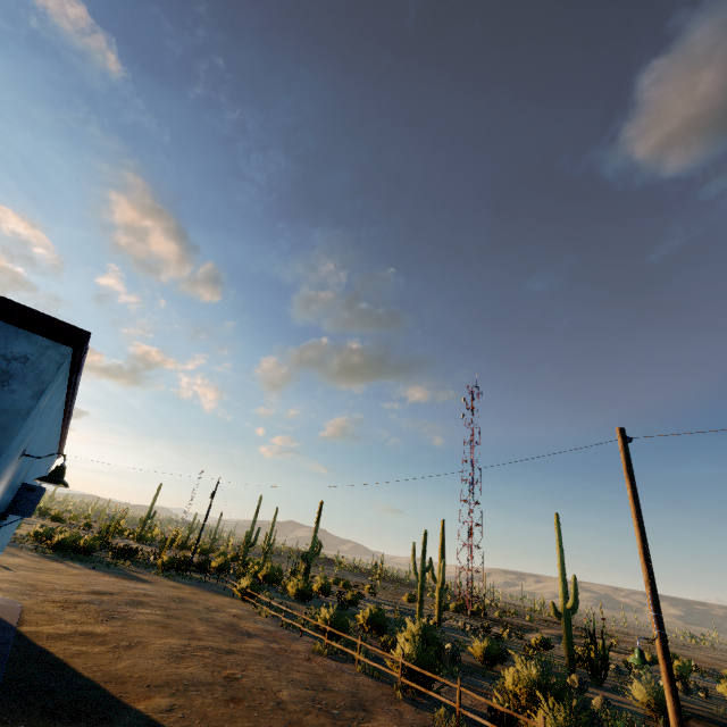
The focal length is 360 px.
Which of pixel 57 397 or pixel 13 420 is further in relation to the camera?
pixel 57 397

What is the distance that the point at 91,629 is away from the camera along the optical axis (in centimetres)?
1140

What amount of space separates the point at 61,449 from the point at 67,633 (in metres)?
5.60

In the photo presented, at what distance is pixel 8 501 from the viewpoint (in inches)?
264

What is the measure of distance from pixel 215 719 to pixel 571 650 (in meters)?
28.1

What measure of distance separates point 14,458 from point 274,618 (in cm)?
2222

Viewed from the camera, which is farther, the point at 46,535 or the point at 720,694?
the point at 720,694

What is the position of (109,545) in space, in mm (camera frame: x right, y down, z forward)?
(-28701, 20611, 41094)

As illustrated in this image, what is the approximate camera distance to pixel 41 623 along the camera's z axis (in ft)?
36.8

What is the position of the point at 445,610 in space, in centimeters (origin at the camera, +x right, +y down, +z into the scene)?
(1560, 4681, 6888)

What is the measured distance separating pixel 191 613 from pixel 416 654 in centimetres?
1082

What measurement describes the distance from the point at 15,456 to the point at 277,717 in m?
7.62

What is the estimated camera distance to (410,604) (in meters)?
69.1

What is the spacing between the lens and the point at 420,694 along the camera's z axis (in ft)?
40.9

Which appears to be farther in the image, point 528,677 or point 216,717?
point 528,677

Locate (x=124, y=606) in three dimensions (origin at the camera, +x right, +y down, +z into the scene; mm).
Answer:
(-10294, 10440, 15648)

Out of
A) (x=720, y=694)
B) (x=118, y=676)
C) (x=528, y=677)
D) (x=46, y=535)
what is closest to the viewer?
(x=118, y=676)

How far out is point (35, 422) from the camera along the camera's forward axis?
16.1 feet

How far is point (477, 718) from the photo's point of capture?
946cm

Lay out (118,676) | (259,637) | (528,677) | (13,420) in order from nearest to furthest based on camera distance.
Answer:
(13,420)
(118,676)
(528,677)
(259,637)

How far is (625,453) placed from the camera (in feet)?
30.5

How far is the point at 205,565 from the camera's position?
37.9 m

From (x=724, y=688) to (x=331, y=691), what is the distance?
1833 inches
